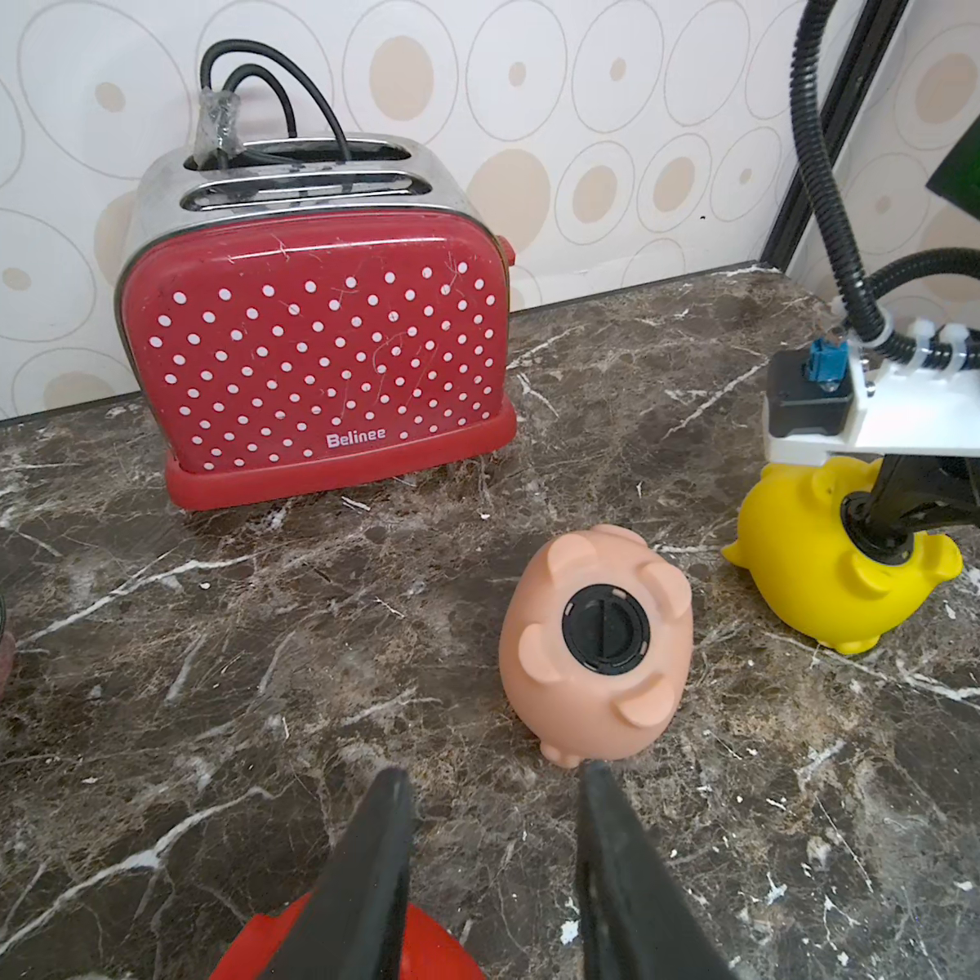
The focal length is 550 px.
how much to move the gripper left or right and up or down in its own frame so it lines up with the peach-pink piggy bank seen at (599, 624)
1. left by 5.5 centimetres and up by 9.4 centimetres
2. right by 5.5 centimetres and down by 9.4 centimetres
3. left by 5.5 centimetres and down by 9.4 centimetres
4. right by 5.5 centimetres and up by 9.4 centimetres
2. right by 5.5 centimetres and down by 9.4 centimetres
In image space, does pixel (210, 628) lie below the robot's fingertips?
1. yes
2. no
2. no
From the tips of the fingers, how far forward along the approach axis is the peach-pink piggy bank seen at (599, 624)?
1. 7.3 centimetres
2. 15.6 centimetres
2. 15.6 centimetres
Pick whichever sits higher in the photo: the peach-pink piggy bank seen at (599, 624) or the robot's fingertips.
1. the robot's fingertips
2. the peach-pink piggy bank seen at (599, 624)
2. the peach-pink piggy bank seen at (599, 624)
